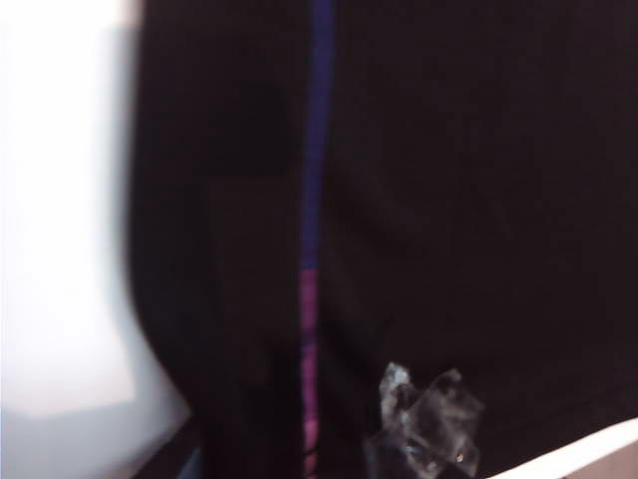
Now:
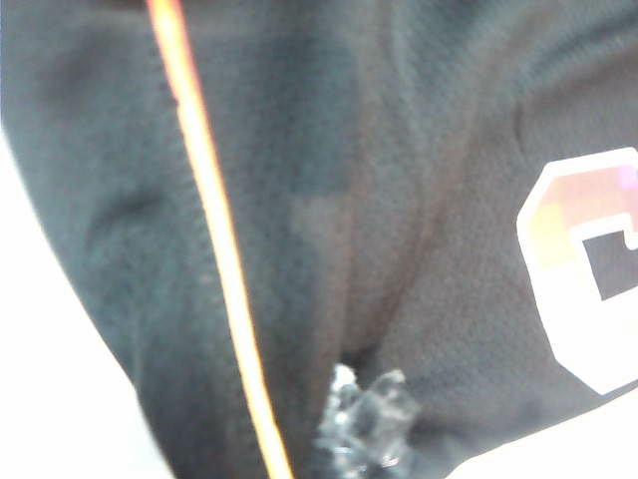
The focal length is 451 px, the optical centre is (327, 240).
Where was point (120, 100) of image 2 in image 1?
out of view
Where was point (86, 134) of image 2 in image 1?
out of view
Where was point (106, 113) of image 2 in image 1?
out of view
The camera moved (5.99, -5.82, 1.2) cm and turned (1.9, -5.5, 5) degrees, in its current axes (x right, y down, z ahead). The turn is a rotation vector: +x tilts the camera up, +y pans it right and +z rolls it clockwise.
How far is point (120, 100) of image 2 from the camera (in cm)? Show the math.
In image 1: out of view, so can't triangulate
Depth: about 11.5 cm
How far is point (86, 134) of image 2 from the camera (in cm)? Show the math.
In image 1: out of view, so can't triangulate
Depth: about 11.3 cm
